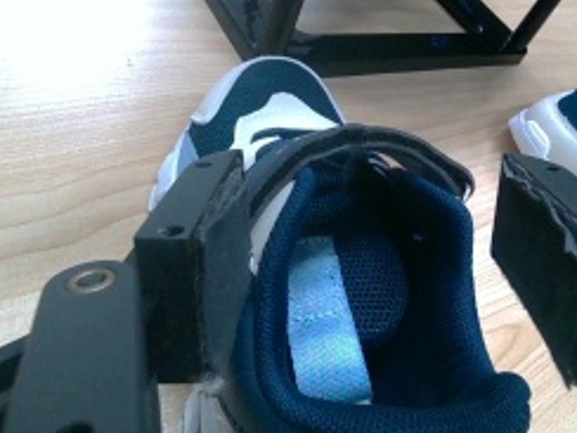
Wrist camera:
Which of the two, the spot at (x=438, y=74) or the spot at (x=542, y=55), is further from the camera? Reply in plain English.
The spot at (x=542, y=55), I'd say.
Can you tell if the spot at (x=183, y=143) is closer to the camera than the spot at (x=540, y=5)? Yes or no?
Yes.
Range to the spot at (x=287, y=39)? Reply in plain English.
Depth: 0.29 metres.
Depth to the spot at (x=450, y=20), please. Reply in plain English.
It's roughly 0.44 metres from the lens.
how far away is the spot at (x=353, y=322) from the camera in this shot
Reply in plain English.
About 0.15 metres from the camera.
